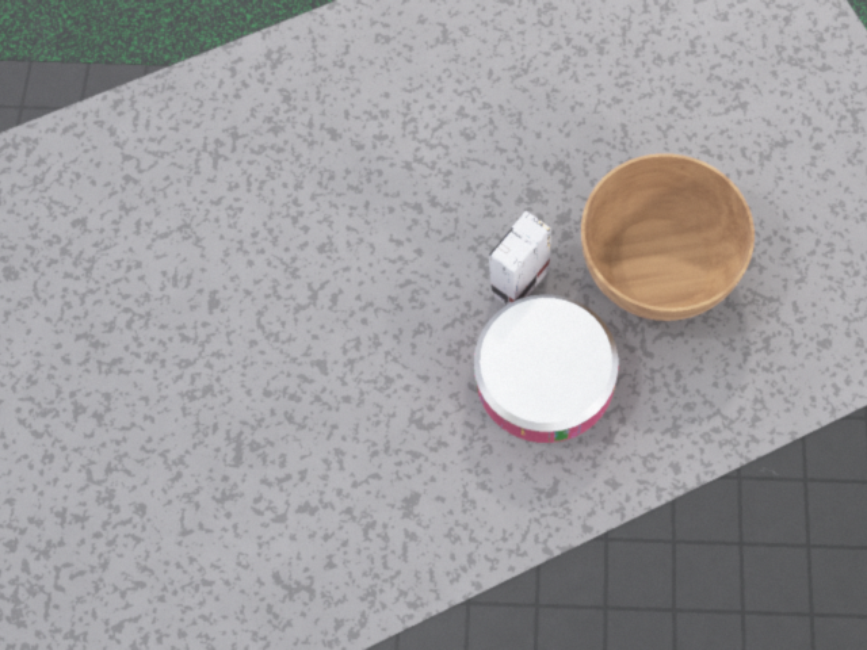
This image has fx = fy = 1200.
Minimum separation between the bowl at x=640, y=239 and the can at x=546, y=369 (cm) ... 1.2
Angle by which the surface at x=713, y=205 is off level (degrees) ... 67
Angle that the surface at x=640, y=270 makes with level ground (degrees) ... 0
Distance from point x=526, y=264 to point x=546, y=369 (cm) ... 6.2
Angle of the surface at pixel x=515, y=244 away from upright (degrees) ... 90
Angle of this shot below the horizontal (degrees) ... 69
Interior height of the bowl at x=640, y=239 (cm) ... 4.9
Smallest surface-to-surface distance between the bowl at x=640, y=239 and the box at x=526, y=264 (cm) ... 1.8
